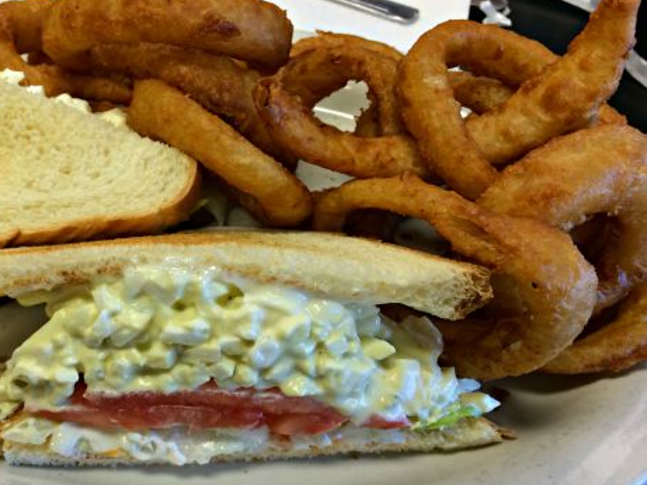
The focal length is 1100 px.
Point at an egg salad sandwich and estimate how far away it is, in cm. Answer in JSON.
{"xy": [221, 348], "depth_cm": 24.9}
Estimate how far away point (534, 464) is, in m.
0.251
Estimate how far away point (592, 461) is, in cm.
25.0
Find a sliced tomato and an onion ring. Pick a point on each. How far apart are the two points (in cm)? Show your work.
Sliced tomato: pixel (207, 410), depth ≈ 26.2 cm
Onion ring: pixel (512, 258), depth ≈ 25.6 cm
Offset in the image plane ≈ 7.9 cm
Depth offset = 26.2 - 25.6 = 0.6 cm
Straight-line distance = √(offset in the image plane² + depth offset²) = √(7.9² + 0.6²) = 7.9 cm
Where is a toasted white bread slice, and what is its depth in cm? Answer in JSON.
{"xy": [221, 251], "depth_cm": 25.4}
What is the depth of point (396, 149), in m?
0.300
